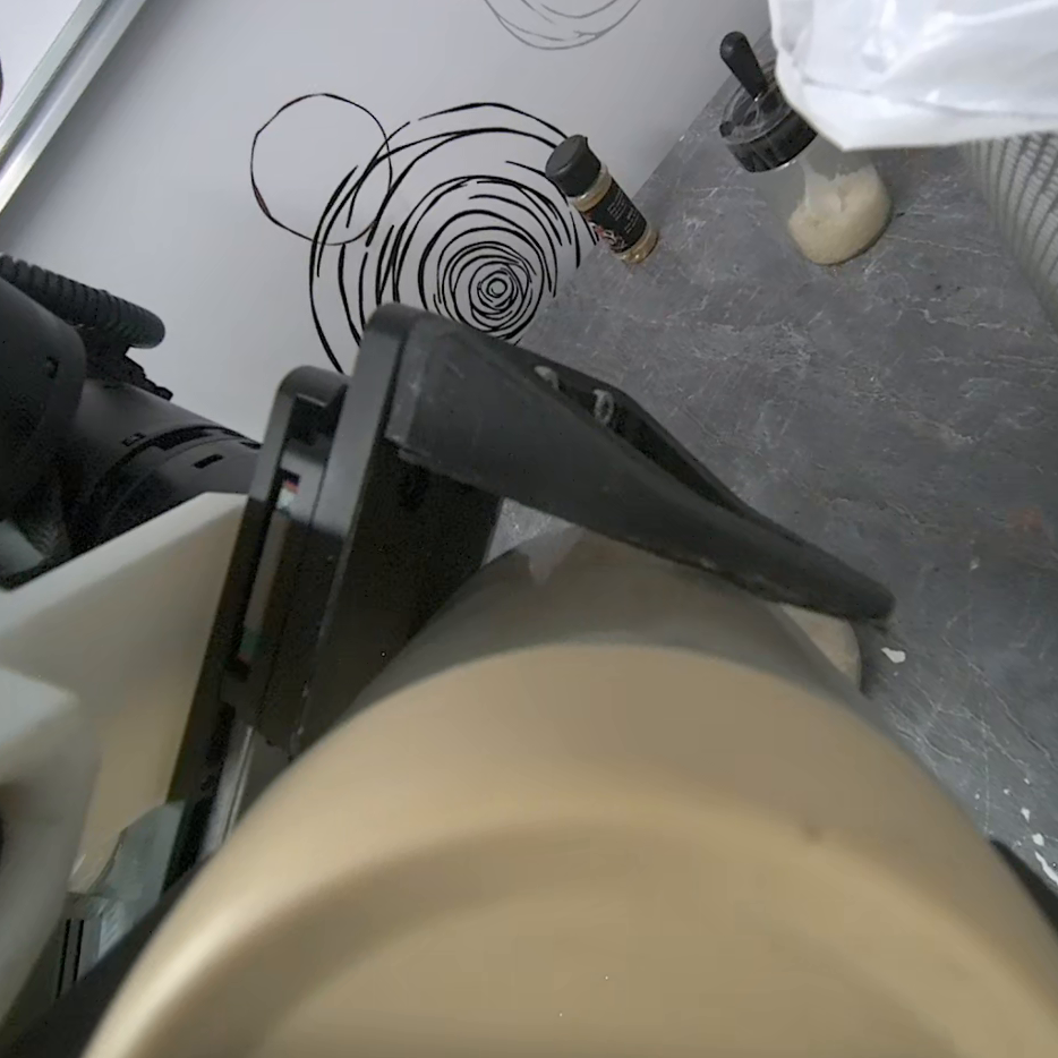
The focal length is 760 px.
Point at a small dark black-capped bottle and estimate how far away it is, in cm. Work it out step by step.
Location: (577, 169)
Edge pixels: (557, 146), (644, 259)
Size in the image = sqrt((644 - 557)^2 + (259 - 146)^2) = 143 px
True size ≈ 11.3 cm
Distance = focal length * true size / size in the image = 760 * 11.3 / 143 = 60.1 cm
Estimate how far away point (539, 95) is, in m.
0.712
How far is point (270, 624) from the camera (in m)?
0.124
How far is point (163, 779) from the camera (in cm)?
12.1
